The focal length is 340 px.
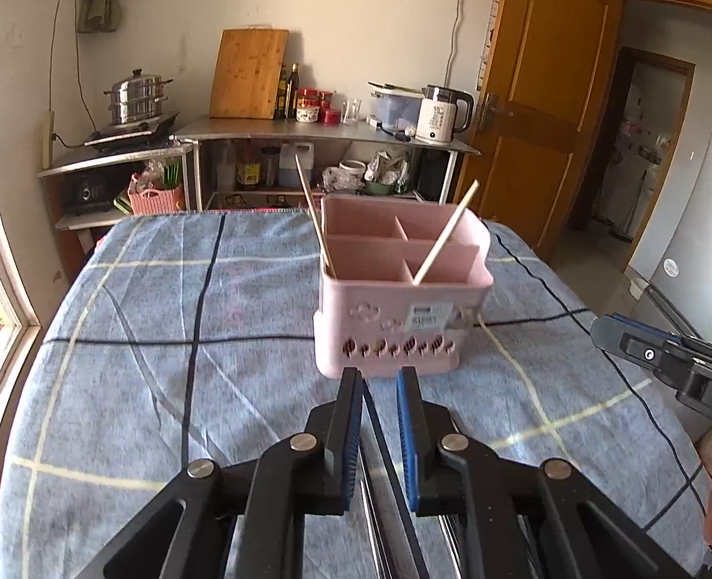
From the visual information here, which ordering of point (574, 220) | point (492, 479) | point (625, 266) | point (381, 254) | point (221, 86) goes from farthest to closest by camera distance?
point (574, 220) → point (625, 266) → point (221, 86) → point (381, 254) → point (492, 479)

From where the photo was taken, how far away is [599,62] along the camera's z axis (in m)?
1.09

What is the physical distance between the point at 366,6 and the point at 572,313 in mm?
1579

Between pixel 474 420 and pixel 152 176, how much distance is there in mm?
1336

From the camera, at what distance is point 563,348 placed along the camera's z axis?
371 millimetres

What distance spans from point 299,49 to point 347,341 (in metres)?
1.52

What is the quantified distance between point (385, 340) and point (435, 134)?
44.89 inches

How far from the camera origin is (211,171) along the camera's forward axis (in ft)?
4.39

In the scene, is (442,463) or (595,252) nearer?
(442,463)

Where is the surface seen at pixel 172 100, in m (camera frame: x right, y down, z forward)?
(-0.893, -0.893, 1.242)

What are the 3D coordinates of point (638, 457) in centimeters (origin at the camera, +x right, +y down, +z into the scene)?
(30.2, 18.5, 23.2)

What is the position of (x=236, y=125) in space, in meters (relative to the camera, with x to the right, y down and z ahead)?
(-0.490, -0.655, 1.179)

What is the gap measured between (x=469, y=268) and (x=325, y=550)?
0.900 feet

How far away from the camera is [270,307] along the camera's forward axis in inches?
14.76

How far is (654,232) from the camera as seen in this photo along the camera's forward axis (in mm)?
1907

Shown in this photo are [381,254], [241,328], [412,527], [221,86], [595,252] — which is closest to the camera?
[412,527]

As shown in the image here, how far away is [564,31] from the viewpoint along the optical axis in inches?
39.22

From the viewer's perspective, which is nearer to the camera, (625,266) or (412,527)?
(412,527)

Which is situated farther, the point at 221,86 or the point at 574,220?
the point at 574,220

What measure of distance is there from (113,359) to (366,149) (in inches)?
61.40

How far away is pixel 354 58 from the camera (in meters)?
1.32

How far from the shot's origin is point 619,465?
0.23 meters

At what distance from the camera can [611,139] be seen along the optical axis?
228.9 cm
